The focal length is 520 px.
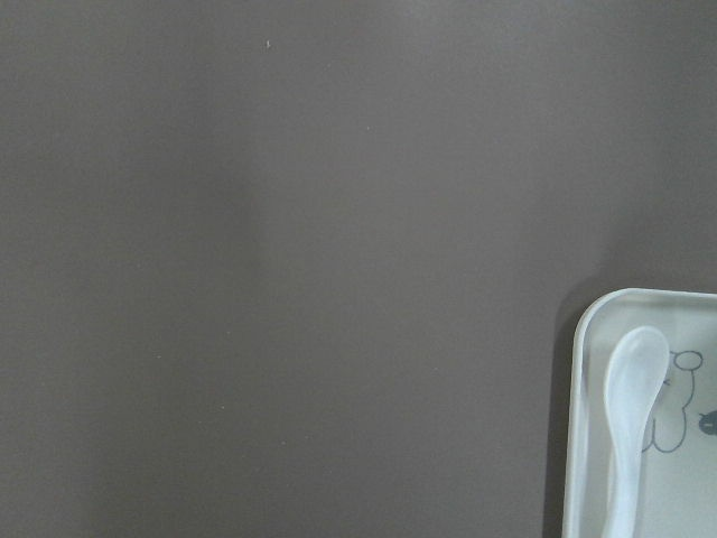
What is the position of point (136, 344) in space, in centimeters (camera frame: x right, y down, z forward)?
(-12.1, 3.9, 28.4)

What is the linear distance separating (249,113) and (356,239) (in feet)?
0.304

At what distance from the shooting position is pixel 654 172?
32.0 cm

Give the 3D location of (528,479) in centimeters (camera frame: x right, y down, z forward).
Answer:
(10.0, 12.2, 30.8)

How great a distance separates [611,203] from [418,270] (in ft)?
0.414

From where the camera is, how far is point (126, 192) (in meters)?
0.284

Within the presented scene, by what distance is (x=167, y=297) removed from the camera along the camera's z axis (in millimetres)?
286

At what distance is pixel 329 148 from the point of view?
0.297 metres

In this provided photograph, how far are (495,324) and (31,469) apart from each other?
267 millimetres

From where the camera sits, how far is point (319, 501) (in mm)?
294

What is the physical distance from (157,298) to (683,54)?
1.147ft

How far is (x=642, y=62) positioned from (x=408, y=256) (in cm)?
19.0

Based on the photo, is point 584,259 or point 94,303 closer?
point 94,303

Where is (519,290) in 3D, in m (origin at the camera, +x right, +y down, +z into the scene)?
(0.095, 0.011, 0.309)

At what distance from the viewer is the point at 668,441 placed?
316 mm

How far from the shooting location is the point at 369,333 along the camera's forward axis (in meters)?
0.298

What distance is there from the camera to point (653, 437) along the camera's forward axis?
0.315 meters

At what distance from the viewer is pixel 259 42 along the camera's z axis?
0.963 feet

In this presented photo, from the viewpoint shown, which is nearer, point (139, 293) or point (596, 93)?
point (139, 293)

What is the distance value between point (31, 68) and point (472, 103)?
0.803 ft

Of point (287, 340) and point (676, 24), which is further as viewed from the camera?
point (676, 24)
